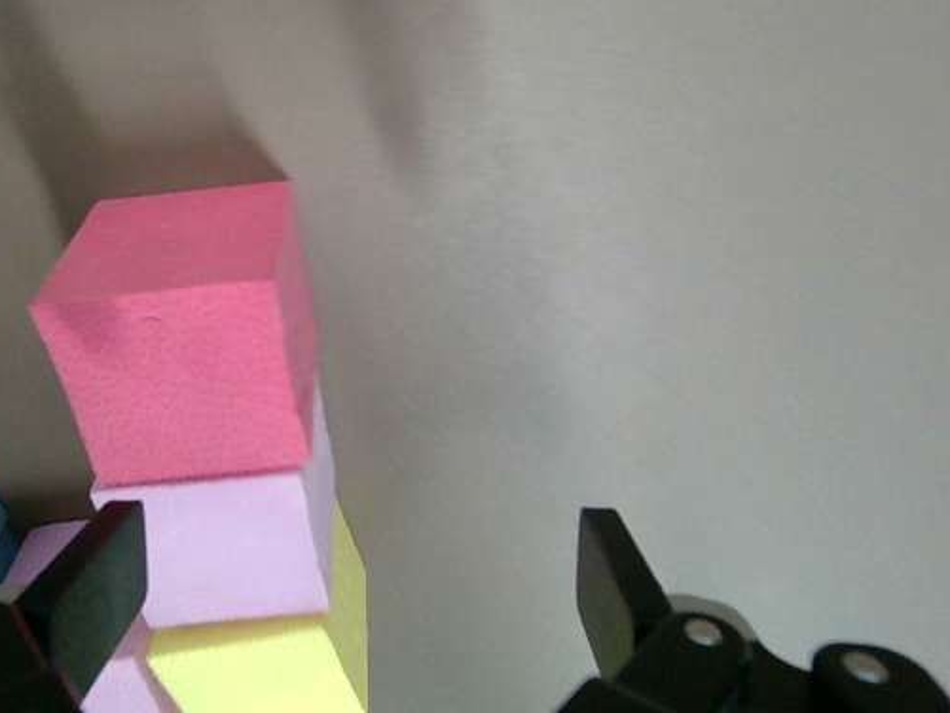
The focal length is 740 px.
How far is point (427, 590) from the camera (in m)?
0.32
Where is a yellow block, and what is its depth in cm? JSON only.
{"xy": [275, 664], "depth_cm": 23.8}
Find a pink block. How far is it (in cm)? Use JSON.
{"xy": [173, 315], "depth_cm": 17.5}
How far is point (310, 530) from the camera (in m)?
0.21
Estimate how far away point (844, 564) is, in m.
0.33
